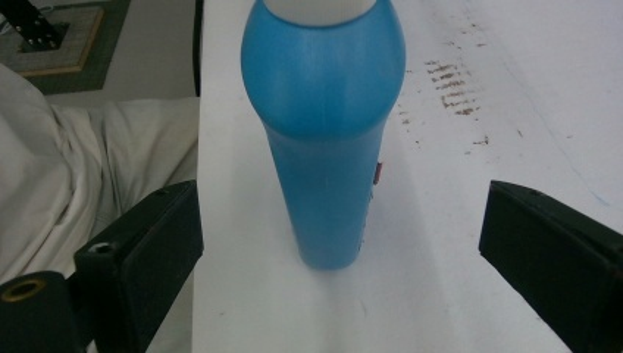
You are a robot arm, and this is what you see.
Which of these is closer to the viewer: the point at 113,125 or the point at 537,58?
That's the point at 537,58.

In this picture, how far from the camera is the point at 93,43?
Somewhere near 140.2 centimeters.

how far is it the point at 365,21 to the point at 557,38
My estimate is 35.4 centimeters.

